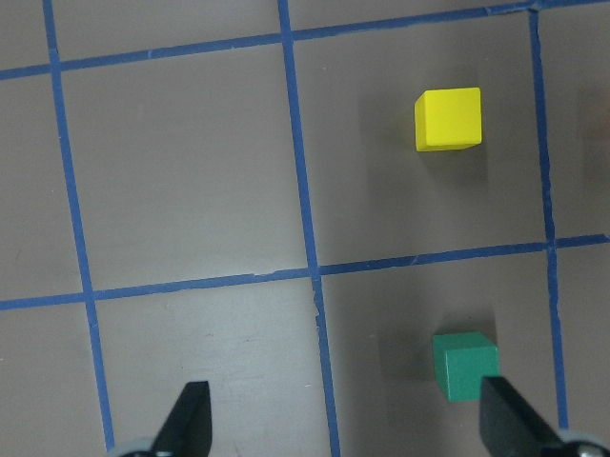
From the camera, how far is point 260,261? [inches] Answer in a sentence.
Point 260,261 sits 18.0 inches from the camera.

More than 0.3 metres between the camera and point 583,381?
yes

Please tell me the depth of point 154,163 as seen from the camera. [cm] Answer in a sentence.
Measured from the camera, point 154,163 is 45.4 centimetres away.

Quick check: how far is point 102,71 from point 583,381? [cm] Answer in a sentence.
From point 102,71 to point 583,381 it is 58.8 centimetres.

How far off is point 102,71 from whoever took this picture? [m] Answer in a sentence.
Looking through the camera, point 102,71 is about 0.449 metres away.

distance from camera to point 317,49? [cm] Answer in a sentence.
In this image, the depth of point 317,49 is roughly 44.1 centimetres.

